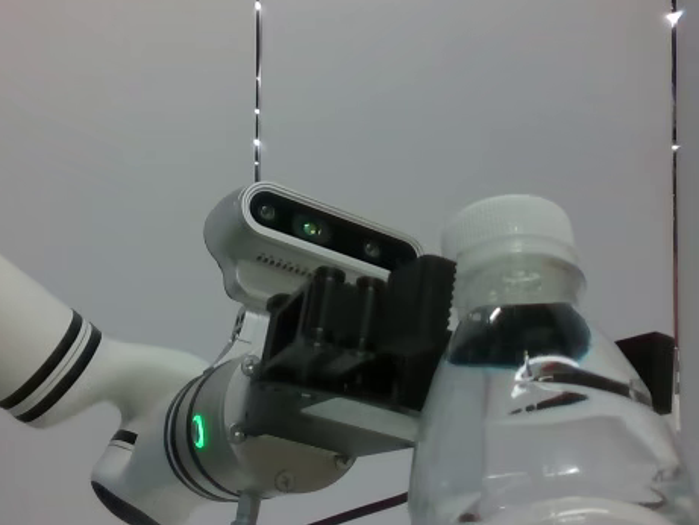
- In this image, which is closer: the point at x=0, y=146 or the point at x=645, y=125?
- the point at x=0, y=146
- What is the distance between the point at x=645, y=125 and the point at x=472, y=163, measured point to point (meters)?
- 0.177 meters
- Depth of the point at x=622, y=334 from the viewer (meters)?
- 0.875 meters
- what is distance between the point at x=479, y=3 and the point at x=622, y=334
(Unit: meters)
- 0.340 meters
- Give me the depth of the point at x=479, y=3. (Unit: meters)
- 0.866 meters
- In the actual world, the point at x=141, y=293 is how far from the point at x=0, y=146 (meters)?
- 0.168 meters
